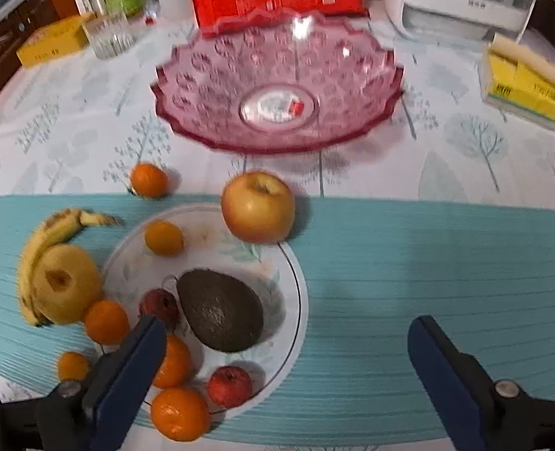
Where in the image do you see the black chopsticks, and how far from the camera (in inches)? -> I don't see any black chopsticks in this image.
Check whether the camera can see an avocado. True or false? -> true
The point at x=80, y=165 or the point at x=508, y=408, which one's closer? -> the point at x=508, y=408
